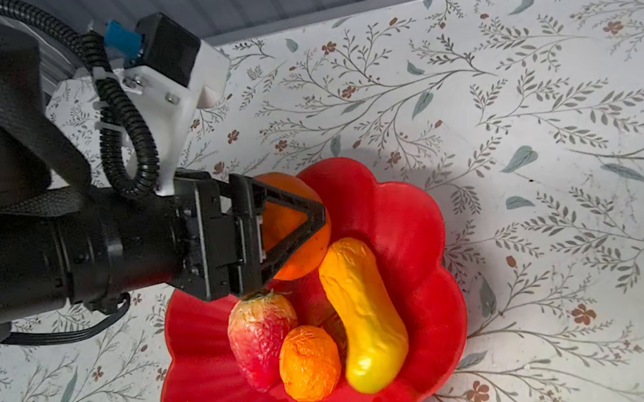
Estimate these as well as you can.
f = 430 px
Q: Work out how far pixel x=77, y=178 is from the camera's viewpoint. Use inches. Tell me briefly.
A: In camera coordinates, pixel x=77, y=178 has a depth of 9.2 inches.
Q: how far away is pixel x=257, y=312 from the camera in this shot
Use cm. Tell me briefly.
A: The distance between the lens and pixel x=257, y=312 is 34.3 centimetres.
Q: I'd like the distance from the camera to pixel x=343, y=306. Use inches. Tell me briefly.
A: Pixel x=343, y=306 has a depth from the camera of 12.5 inches.
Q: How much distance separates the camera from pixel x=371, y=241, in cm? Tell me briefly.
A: The distance from the camera to pixel x=371, y=241 is 36.6 centimetres.
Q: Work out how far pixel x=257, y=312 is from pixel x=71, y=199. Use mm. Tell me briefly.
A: The estimated distance from pixel x=71, y=199 to pixel x=257, y=312 is 147 millimetres.
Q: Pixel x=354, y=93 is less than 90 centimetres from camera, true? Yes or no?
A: Yes.
